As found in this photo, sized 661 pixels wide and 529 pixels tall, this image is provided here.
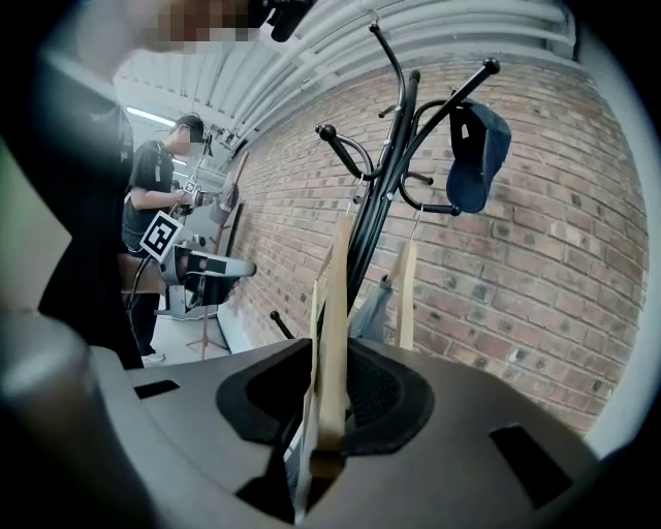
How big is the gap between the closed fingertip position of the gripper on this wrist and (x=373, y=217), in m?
0.198

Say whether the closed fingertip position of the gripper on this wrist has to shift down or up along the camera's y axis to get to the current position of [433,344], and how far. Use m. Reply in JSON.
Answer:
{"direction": "down", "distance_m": 0.189}

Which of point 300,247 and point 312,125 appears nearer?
point 300,247

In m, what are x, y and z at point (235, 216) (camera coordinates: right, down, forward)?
(-1.136, -0.548, 1.673)

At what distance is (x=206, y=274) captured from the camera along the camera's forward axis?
8.06 inches

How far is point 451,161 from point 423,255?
1.104 feet

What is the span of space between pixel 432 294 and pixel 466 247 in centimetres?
16.8

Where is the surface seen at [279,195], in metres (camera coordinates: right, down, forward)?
(-0.365, -0.474, 1.037)

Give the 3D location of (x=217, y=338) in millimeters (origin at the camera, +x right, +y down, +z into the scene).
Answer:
(-1198, 811, 1345)

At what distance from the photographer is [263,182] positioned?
1.282m

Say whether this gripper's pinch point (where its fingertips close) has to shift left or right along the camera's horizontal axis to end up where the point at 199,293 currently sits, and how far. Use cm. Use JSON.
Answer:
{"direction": "left", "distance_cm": 22.0}

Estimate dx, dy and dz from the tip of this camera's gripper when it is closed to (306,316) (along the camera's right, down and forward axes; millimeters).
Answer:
(-109, 208, 609)

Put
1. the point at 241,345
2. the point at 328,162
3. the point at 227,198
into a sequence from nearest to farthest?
the point at 328,162 < the point at 227,198 < the point at 241,345

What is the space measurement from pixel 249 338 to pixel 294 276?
0.761m

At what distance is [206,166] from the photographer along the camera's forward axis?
200.3 centimetres

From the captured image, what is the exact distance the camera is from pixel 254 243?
1.193m

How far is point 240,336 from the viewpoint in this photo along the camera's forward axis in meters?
1.212

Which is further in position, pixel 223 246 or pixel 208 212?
pixel 223 246

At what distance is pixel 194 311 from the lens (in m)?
1.374

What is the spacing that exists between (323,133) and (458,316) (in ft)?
1.678

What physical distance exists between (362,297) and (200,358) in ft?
5.107

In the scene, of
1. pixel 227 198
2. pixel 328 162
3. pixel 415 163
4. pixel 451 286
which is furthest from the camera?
pixel 227 198

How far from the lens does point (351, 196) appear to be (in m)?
0.634

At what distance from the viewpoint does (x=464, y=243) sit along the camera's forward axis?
0.360 meters

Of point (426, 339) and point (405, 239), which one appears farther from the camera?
point (405, 239)

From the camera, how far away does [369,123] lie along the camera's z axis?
24.14 inches

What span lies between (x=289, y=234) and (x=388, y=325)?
708 mm
